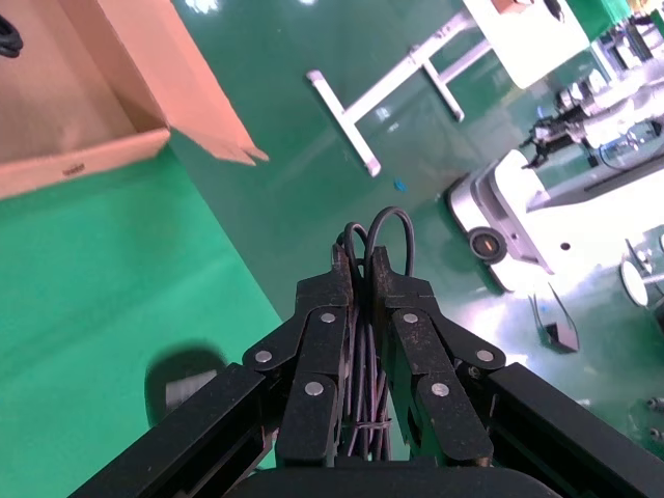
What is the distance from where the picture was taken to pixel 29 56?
0.404 metres

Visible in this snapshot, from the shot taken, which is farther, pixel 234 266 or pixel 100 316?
pixel 234 266

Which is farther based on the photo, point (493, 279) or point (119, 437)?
point (493, 279)

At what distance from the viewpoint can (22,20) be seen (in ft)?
1.358

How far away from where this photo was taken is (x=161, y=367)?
0.383 meters

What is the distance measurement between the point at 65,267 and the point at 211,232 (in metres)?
0.138

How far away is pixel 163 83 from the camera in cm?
50.1

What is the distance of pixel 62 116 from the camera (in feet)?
1.315

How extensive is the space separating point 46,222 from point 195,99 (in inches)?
9.20

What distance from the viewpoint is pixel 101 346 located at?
361 mm

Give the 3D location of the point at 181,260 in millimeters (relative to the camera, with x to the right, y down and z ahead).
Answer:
(-144, 11, 430)

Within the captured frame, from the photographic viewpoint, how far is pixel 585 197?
1.914 meters

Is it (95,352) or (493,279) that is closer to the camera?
(95,352)

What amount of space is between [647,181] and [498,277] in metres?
0.703

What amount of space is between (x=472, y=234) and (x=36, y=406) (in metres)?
1.961

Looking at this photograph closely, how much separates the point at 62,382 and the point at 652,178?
2.032 m

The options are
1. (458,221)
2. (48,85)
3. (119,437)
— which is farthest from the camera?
(458,221)

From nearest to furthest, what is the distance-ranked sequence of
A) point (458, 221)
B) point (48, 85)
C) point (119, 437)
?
point (119, 437), point (48, 85), point (458, 221)

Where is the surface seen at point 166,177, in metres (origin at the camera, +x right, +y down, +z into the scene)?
(-0.166, -0.071, 0.453)

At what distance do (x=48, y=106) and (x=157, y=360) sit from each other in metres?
0.244

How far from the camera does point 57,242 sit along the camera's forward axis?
0.370 m

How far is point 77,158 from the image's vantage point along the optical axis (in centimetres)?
35.8

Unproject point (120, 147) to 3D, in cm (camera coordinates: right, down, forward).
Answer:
(-17.9, -8.6, 38.2)
